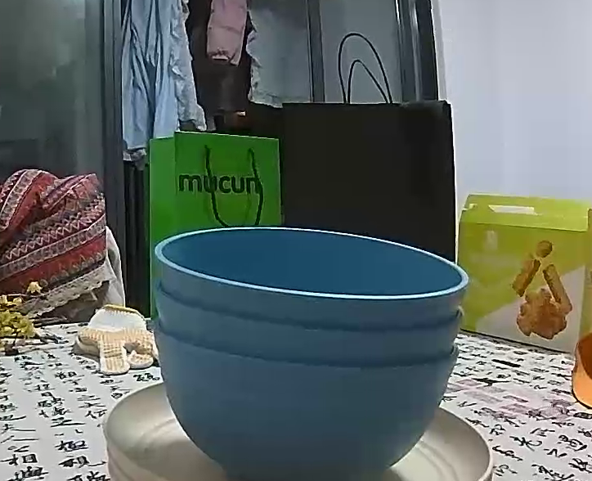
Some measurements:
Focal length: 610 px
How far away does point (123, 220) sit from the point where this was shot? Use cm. 239.9
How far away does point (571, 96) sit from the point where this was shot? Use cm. 292.1
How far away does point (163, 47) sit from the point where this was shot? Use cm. 296.0
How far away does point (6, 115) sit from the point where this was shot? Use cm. 211.6
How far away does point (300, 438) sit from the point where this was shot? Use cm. 24.1
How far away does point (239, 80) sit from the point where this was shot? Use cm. 340.9
